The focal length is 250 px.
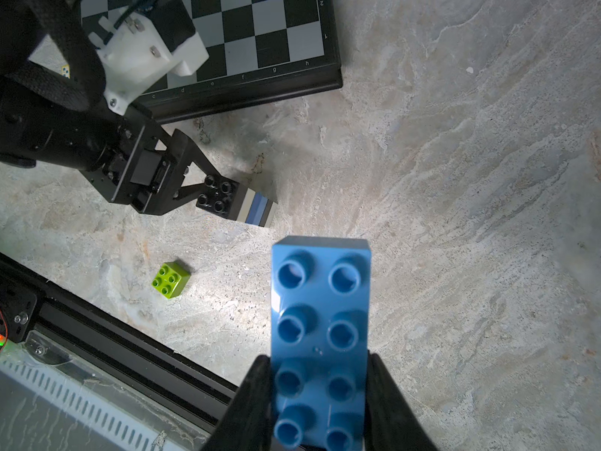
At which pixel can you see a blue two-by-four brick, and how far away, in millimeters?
[320,312], 76 millimeters

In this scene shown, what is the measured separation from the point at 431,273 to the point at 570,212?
6.78 inches

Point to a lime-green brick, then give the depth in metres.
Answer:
(171,280), 0.332 metres

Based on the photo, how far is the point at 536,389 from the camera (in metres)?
0.281

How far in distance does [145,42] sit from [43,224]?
13.09 inches

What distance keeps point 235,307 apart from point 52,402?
0.935ft

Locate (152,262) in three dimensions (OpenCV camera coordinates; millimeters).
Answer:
(-200, 46, 358)

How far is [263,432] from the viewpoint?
0.066 m

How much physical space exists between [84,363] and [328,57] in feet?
1.601

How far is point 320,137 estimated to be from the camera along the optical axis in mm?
327

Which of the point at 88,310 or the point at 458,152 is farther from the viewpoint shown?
the point at 88,310

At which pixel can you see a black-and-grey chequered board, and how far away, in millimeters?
(258, 35), 303 millimeters

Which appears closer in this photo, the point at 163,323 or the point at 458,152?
the point at 458,152

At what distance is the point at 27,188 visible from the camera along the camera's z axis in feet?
1.280

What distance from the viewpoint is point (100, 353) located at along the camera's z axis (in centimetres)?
36.7

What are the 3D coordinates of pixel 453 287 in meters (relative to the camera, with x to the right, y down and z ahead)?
(0.185, 0.070, 0.298)

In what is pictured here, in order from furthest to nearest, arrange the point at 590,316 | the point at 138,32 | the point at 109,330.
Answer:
the point at 109,330 → the point at 590,316 → the point at 138,32

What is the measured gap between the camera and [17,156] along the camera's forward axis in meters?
0.185

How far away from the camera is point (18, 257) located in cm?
38.9

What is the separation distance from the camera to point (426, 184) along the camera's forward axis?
0.305 meters

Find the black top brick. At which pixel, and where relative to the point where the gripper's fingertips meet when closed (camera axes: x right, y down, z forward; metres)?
(219,192), offset (-0.092, -0.083, 0.183)
